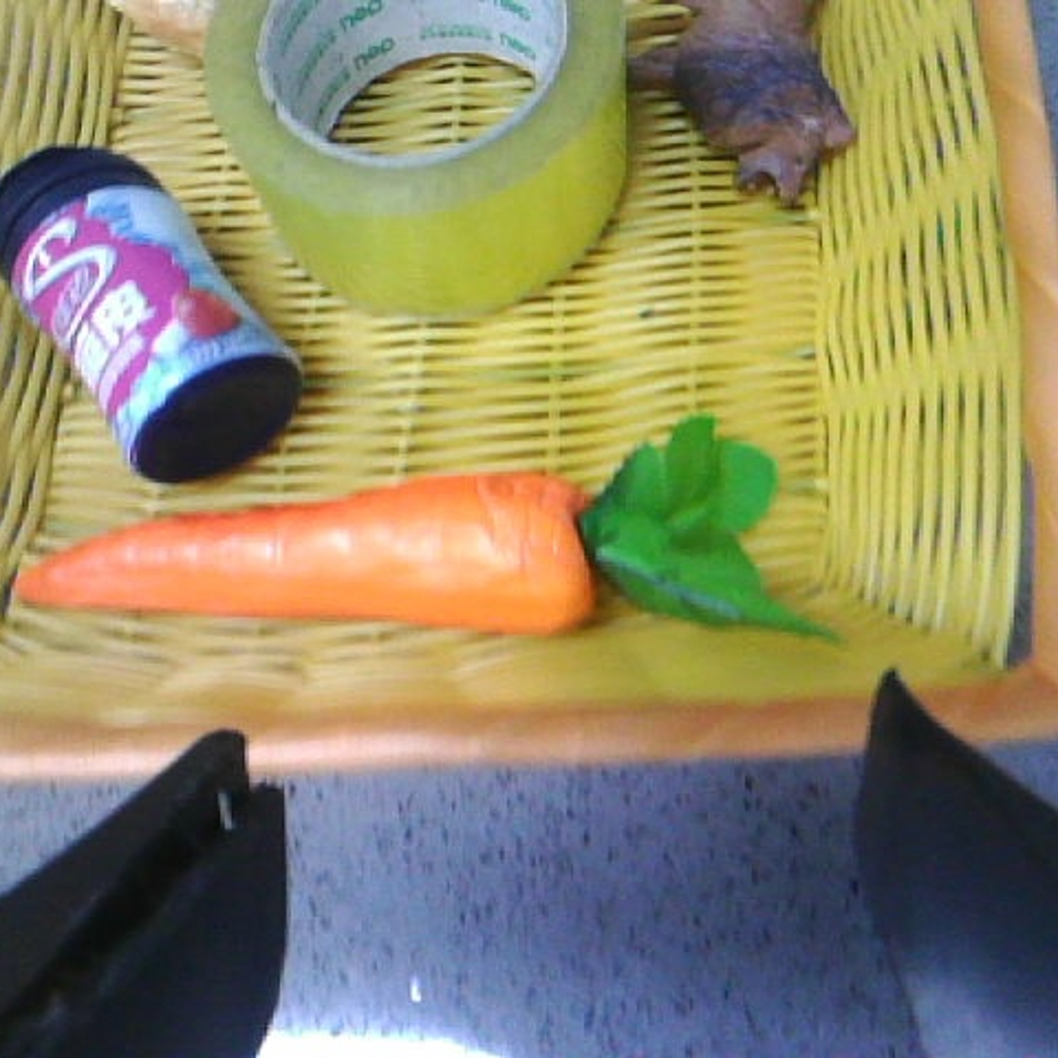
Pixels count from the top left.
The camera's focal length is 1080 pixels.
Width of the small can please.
43mm.
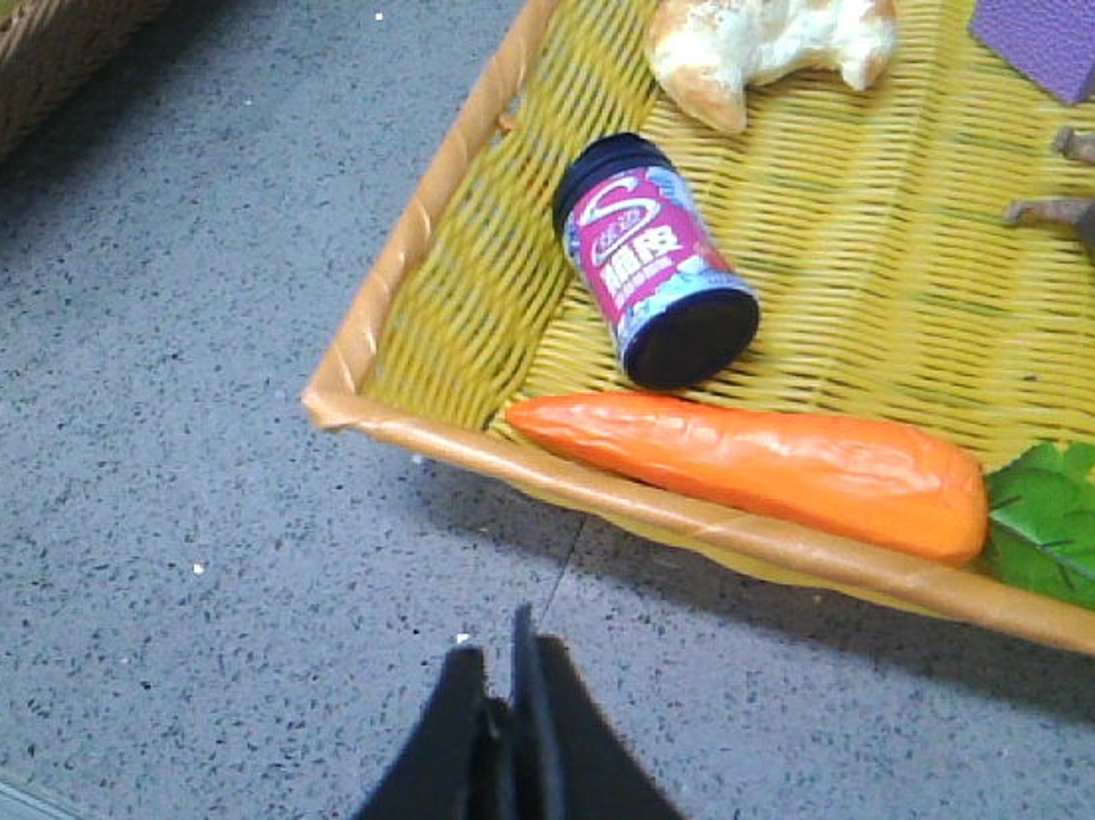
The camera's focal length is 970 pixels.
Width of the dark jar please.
42mm.
